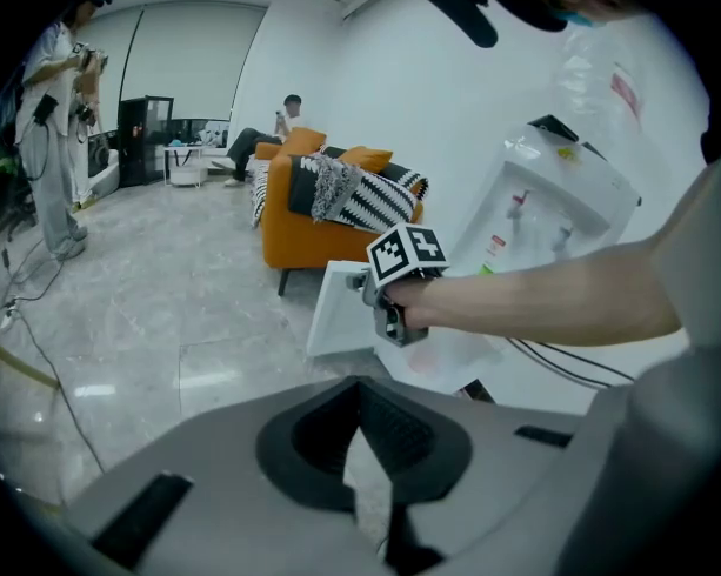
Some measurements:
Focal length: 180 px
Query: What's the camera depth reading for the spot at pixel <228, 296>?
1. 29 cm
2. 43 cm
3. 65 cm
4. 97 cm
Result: 3
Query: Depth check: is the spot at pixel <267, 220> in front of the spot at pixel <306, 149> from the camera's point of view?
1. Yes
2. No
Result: 1
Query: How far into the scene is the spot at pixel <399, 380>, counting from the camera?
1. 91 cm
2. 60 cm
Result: 2
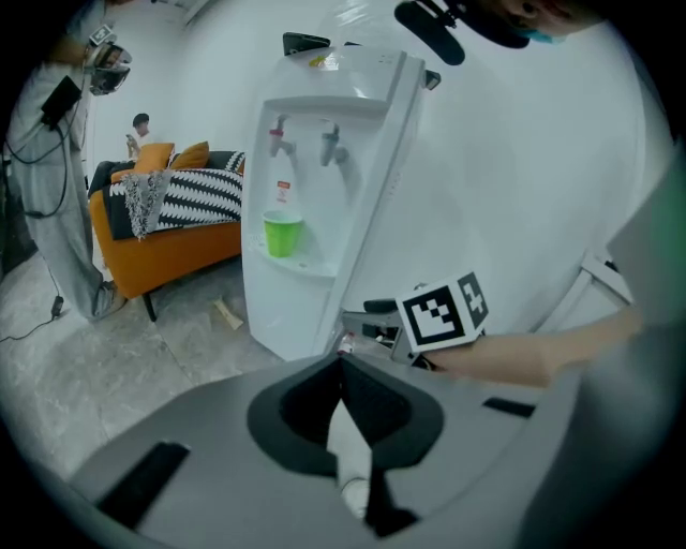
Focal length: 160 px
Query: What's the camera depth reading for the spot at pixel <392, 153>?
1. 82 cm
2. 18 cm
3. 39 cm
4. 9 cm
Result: 2
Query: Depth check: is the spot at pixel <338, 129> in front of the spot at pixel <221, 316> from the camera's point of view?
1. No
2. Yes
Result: 2
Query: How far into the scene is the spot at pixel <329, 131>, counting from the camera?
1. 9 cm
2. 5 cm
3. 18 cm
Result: 3
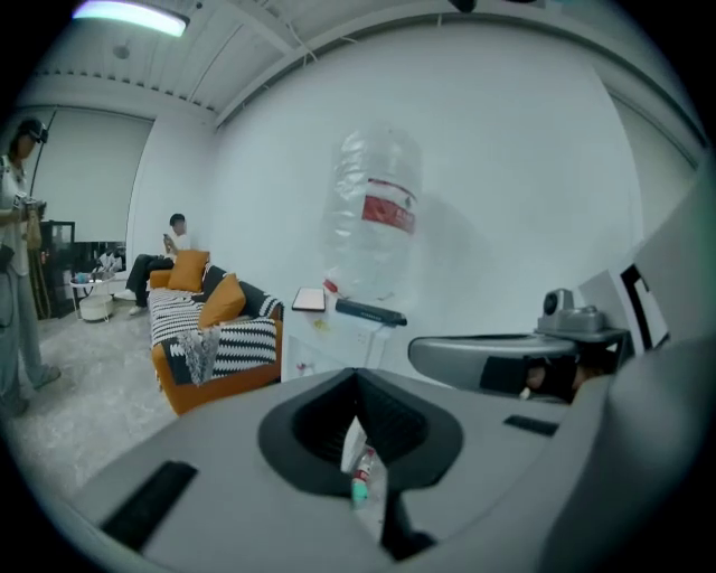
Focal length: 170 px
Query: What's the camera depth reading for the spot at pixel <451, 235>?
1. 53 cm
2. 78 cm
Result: 1
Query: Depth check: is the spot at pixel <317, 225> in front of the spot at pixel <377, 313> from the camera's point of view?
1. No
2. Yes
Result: 1
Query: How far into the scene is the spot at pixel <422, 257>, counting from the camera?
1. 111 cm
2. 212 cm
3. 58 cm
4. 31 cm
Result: 3
